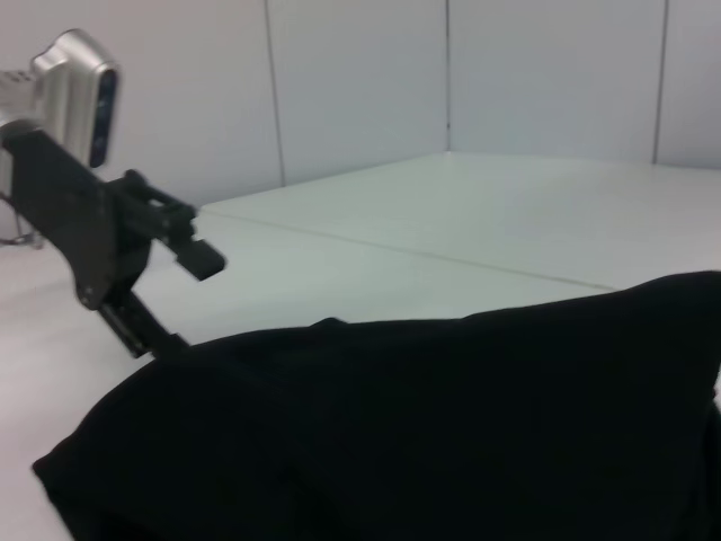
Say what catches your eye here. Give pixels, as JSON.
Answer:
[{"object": "cloth", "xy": [451, 428]}]

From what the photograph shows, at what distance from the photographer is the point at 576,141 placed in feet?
3.907

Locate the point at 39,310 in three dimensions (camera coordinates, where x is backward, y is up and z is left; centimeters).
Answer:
(-58.4, -3.2, 27.8)

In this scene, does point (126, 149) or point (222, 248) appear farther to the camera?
point (126, 149)

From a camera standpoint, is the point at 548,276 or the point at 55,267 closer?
the point at 548,276

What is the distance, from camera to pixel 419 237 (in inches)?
30.04

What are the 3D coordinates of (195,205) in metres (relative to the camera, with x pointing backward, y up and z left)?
(-1.051, 0.103, 0.264)

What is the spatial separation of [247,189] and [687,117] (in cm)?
69.3

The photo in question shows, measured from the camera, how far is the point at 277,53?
108.9 centimetres

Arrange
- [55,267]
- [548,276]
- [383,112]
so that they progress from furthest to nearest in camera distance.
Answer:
[383,112] → [55,267] → [548,276]

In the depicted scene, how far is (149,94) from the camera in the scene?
0.970 meters

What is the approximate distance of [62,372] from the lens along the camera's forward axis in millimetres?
456

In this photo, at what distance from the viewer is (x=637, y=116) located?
110.6 cm

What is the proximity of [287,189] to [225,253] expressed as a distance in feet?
1.258

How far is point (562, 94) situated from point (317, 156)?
1.431ft

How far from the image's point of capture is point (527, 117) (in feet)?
4.084

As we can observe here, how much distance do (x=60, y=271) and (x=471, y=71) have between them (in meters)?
0.875

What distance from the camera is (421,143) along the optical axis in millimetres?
1341
